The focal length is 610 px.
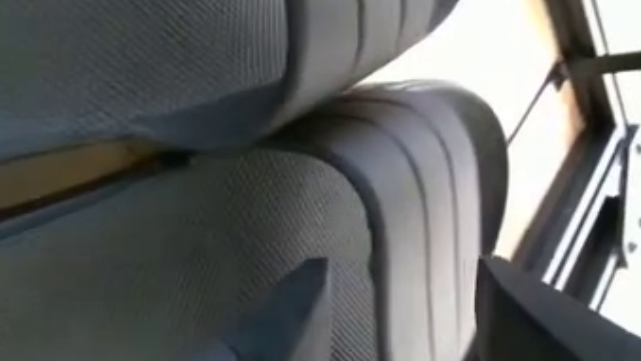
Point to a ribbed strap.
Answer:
[388,244]

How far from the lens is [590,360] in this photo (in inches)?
2.62

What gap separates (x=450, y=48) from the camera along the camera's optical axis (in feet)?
0.853

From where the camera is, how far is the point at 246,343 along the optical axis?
0.235ft

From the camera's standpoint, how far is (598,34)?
332 mm

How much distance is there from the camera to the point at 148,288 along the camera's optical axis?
0.143 m

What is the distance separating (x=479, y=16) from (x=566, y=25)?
0.290ft

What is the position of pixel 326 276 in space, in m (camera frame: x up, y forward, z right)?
(-0.015, 0.095, 0.001)

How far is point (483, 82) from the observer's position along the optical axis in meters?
0.279

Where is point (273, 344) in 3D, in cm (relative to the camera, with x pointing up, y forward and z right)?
(-1.9, 7.1, -0.5)

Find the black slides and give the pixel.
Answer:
[362,195]

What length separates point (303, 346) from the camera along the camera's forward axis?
73 mm

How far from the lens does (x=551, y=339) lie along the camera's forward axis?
73 mm
